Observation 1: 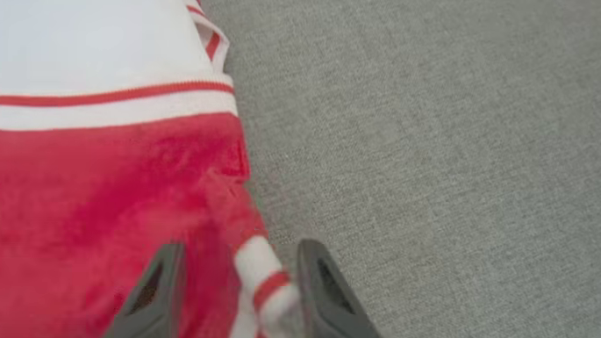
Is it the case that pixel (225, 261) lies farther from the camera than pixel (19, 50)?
no
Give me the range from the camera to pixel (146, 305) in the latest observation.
8.5 centimeters
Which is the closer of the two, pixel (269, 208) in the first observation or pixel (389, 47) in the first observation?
pixel (269, 208) in the first observation
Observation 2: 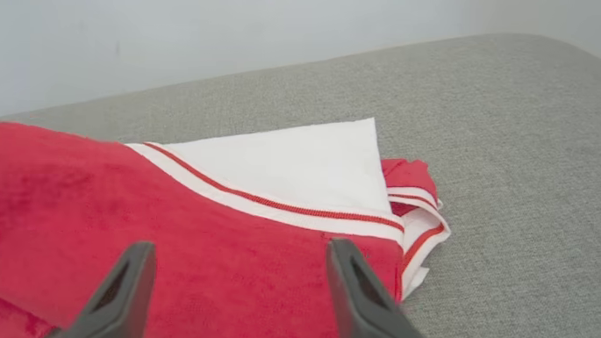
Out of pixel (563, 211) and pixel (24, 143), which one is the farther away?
pixel (563, 211)
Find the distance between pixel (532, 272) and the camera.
20.5 centimeters
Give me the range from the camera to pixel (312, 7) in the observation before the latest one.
20.2 centimeters
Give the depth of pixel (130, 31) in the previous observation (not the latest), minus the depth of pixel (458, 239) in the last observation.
-6.3 centimeters
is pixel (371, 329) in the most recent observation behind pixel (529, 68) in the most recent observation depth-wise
no
